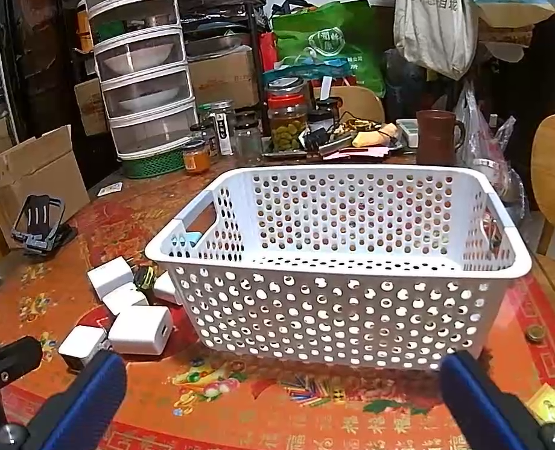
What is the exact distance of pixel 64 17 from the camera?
1231 millimetres

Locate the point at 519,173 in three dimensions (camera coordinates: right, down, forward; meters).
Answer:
(0.809, -0.183, 1.049)

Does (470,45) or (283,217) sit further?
(470,45)

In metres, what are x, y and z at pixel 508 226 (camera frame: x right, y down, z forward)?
(0.195, -0.001, 0.271)

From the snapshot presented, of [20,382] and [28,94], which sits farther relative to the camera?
[28,94]

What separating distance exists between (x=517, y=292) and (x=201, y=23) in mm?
1281

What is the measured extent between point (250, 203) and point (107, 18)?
0.730m

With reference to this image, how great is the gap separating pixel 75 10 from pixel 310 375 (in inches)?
68.04

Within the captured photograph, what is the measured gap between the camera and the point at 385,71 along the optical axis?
1.307 m

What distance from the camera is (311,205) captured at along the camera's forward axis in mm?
460

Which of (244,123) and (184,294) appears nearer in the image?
(184,294)

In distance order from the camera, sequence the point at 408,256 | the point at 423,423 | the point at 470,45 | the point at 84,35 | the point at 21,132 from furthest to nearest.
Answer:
1. the point at 84,35
2. the point at 21,132
3. the point at 470,45
4. the point at 408,256
5. the point at 423,423

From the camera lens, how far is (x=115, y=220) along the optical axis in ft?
2.355

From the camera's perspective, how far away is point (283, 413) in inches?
11.44

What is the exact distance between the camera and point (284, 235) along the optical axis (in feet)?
1.590

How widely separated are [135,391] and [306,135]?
2.259 ft

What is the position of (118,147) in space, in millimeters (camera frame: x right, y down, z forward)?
(-436, -218, 940)

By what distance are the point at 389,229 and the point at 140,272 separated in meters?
0.321

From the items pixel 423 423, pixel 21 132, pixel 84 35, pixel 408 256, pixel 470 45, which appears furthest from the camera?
pixel 84 35

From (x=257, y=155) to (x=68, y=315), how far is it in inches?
22.48

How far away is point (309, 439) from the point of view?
26.5 centimetres

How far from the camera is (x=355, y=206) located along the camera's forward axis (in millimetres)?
445

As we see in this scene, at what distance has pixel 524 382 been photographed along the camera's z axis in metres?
0.263
